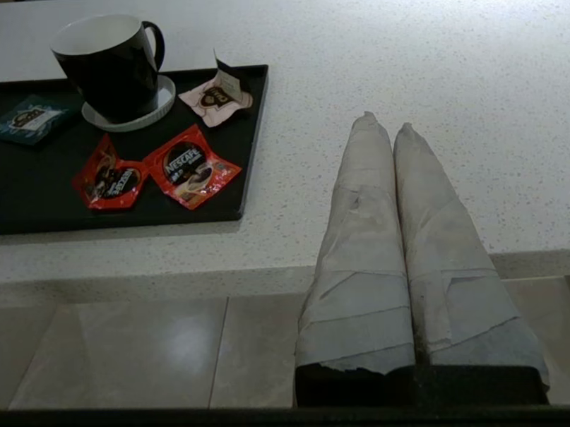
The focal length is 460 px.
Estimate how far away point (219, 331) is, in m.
1.200
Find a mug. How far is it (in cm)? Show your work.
Location: (110, 64)
Opposite edges: (94, 17), (143, 114)
Span in pixels = sqrt((143 - 94)^2 + (114 - 17)^2) = 109 px
True span ≈ 10.4 cm
Depth = focal length * true span / span in pixels = 460 * 10.4 / 109 = 43.9 cm
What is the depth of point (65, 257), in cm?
36.0
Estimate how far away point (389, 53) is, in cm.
55.8
